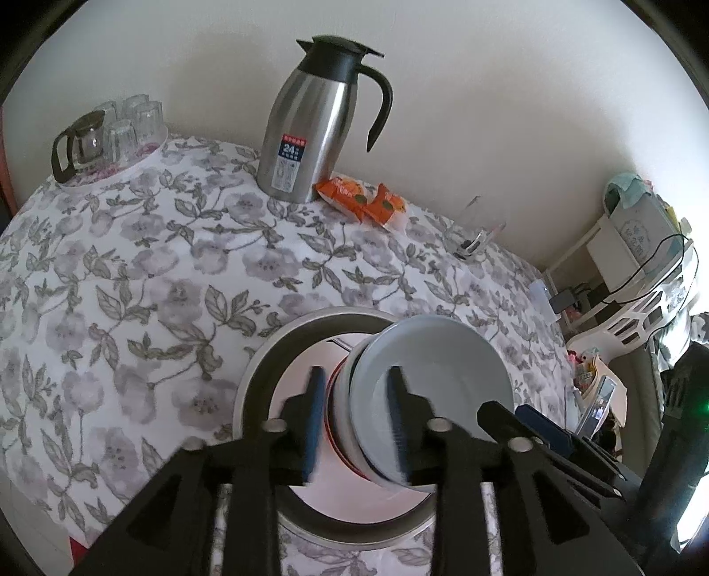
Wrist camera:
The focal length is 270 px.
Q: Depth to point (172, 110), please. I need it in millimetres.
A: 380
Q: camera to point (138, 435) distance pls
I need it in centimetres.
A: 18
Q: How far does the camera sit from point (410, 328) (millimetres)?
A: 176
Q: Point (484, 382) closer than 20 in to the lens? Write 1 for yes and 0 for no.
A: 1
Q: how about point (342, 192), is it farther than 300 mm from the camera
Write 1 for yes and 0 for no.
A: 1
